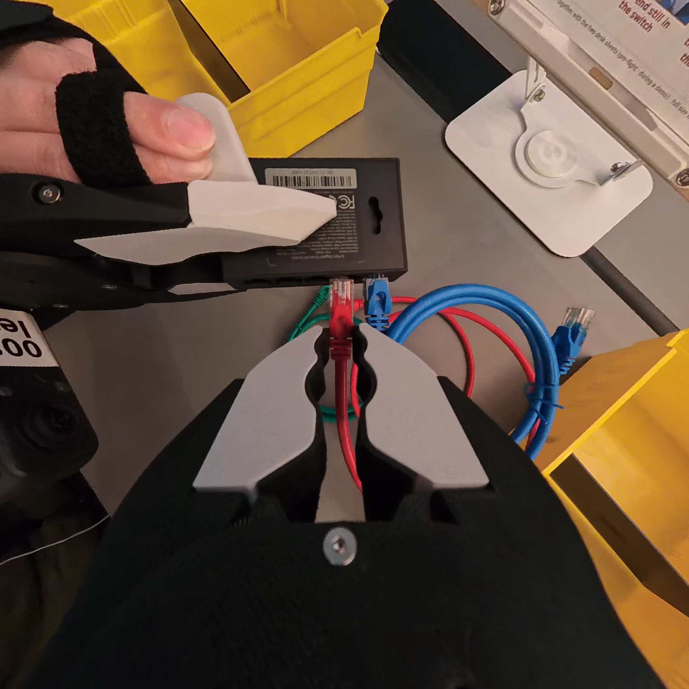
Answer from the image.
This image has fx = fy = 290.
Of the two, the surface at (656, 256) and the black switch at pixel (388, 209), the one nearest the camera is the black switch at pixel (388, 209).
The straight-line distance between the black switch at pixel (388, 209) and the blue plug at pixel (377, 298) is 4.1 cm.
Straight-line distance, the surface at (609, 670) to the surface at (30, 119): 19.5 cm.
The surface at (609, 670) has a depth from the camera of 3.8 cm.
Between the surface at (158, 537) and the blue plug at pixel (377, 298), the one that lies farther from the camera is the blue plug at pixel (377, 298).
